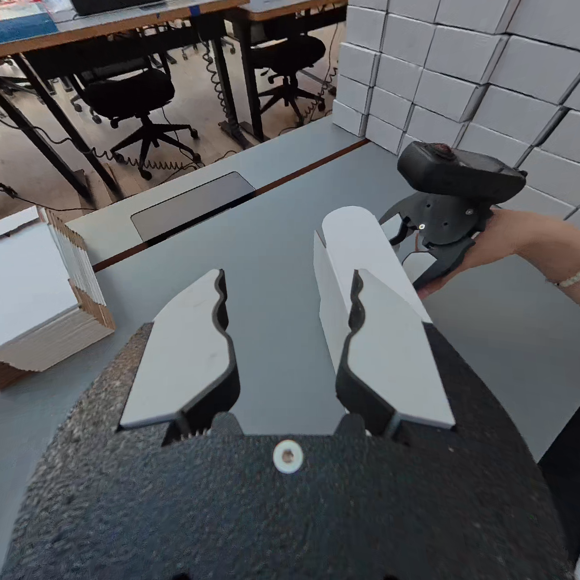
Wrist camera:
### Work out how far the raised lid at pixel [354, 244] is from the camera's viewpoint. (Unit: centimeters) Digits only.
21.3

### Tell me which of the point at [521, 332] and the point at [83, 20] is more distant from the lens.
point at [83, 20]

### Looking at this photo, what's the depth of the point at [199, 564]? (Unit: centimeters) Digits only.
3.7

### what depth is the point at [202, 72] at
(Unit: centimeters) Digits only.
285.4

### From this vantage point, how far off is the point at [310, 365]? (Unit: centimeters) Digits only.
33.0

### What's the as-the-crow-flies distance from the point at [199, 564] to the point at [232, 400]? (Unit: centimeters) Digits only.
3.9

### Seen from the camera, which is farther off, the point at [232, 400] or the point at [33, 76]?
point at [33, 76]

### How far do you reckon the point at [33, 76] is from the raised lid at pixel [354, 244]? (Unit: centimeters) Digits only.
196.2

